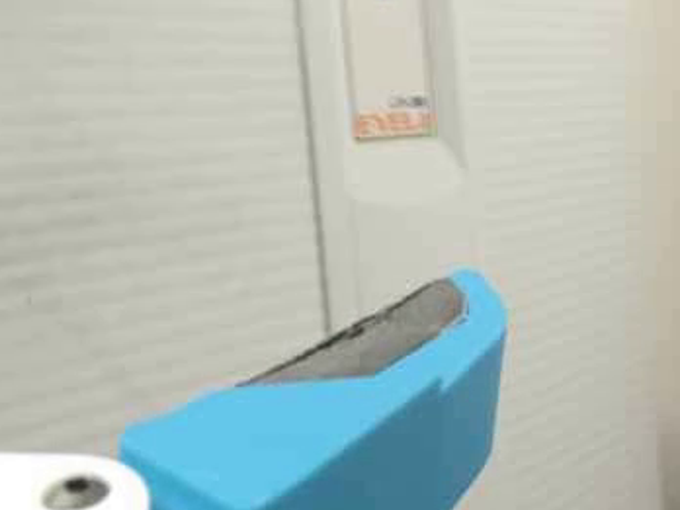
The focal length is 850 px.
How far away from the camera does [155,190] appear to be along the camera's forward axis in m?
0.225

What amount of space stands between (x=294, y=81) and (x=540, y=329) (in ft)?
0.440

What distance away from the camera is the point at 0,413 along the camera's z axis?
208 millimetres

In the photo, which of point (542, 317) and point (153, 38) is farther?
point (542, 317)

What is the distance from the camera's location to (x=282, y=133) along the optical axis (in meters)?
0.246

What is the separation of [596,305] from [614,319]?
0.042 feet

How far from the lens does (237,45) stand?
0.235 metres

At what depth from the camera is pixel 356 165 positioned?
0.855 ft

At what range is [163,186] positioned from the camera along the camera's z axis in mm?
226

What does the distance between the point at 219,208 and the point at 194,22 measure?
0.168 feet

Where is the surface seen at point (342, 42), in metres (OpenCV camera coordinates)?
(0.001, -0.065, 0.254)

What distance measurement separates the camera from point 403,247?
0.273 meters

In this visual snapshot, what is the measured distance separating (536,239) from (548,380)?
5.2cm

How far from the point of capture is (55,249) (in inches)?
8.35

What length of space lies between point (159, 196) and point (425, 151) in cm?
9.2

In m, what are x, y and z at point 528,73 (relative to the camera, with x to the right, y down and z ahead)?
(0.068, -0.065, 0.301)

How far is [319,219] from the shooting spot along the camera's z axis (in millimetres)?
255

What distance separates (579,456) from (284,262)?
0.504 feet

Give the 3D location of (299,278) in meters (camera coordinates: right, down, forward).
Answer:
(-0.012, 0.007, 0.253)

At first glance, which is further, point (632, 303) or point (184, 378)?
point (632, 303)
